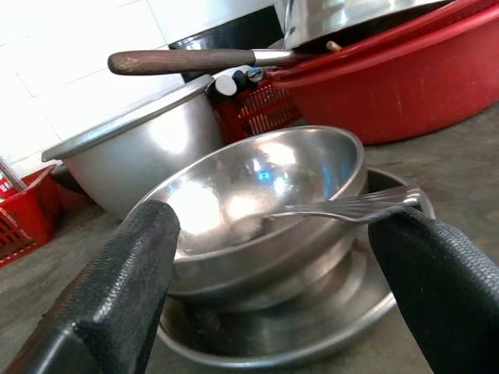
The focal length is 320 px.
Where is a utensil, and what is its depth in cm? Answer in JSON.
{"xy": [129, 153], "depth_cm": 34.0}
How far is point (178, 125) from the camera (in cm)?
35.6
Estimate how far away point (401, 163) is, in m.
0.272
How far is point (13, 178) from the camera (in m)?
0.511
